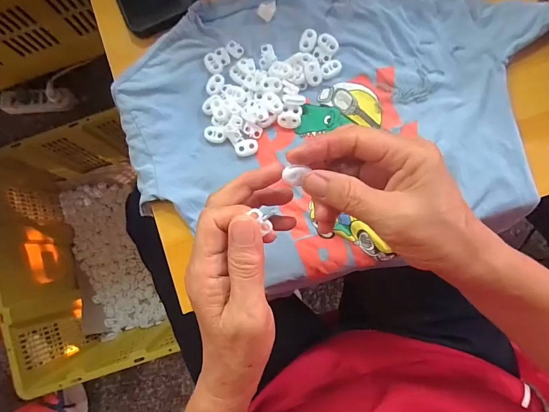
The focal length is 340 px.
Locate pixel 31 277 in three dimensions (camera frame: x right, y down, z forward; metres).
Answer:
(-0.516, 0.151, 0.707)

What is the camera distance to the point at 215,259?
210 millimetres

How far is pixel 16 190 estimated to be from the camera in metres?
0.736

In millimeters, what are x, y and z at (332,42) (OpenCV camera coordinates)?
(57, -161, 340)

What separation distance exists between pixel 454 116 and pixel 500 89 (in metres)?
0.046

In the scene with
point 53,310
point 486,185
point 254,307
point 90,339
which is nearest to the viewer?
point 254,307

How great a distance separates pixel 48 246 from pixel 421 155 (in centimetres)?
84.3

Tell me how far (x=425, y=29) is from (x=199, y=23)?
0.223m

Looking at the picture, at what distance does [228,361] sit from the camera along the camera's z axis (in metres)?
0.208

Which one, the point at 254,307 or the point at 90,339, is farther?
the point at 90,339

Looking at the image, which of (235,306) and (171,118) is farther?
(171,118)

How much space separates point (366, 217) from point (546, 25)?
28.1cm

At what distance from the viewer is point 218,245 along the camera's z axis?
21.1 centimetres

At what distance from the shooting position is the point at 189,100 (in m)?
0.344

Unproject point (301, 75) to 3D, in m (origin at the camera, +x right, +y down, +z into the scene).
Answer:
(0.026, -0.128, 0.335)

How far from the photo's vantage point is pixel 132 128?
0.344 m

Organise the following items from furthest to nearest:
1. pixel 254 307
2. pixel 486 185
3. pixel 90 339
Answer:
pixel 90 339
pixel 486 185
pixel 254 307

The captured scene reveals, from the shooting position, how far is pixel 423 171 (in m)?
0.208

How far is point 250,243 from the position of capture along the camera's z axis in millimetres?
207

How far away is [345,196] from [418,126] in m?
0.165

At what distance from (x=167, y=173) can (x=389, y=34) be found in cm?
26.0

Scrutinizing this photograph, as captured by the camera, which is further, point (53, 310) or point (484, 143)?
point (53, 310)

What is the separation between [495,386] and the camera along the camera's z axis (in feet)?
1.058
